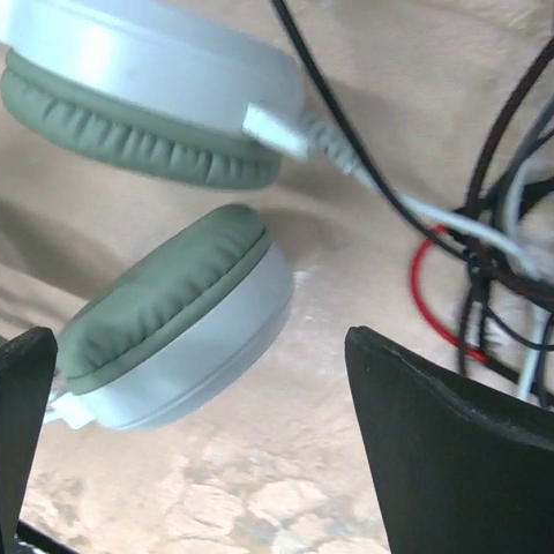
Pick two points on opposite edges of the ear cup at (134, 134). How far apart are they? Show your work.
True span ≈ 8.4 cm
Edges: (0, 85), (266, 184)
Span in the image = √((266 - 0)² + (184 - 85)²) = 284 px
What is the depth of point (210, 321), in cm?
15.7
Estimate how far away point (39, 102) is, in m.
0.137
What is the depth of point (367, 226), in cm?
22.1
